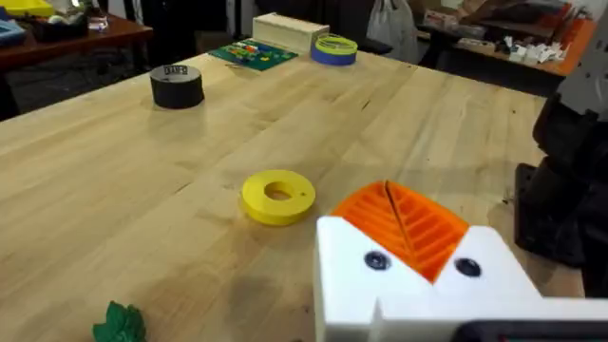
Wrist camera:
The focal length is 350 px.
The black tape roll @ (176, 80): how wide? 8 centimeters.
Please report the distance between the lens and the black tape roll @ (176, 80). 59 centimeters.
How far is the blue tape roll @ (326, 58) from me, looking through this camera? 86 centimeters.
